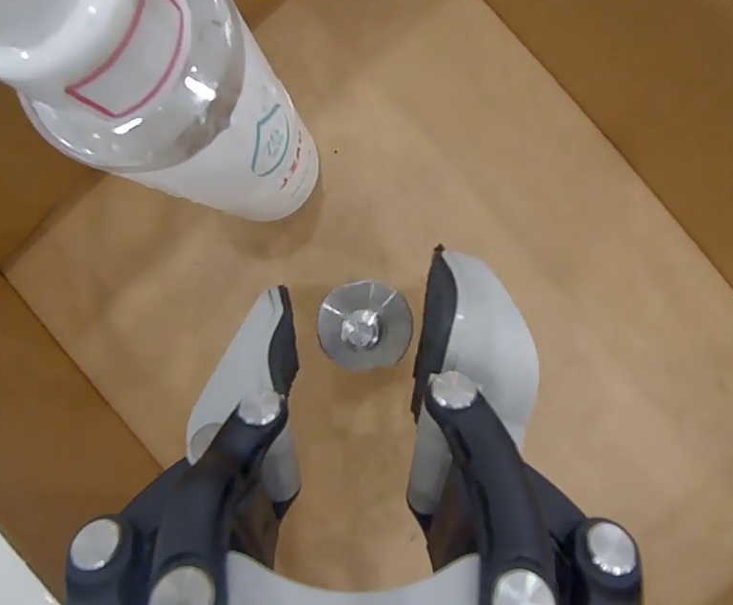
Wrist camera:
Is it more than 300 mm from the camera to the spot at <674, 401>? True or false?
False
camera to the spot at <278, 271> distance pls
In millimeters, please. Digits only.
169
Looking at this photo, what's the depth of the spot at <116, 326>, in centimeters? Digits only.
17.6
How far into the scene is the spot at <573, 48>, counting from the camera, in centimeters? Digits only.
13.7
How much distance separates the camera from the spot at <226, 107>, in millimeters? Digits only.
78
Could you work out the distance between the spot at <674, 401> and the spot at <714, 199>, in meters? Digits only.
0.073
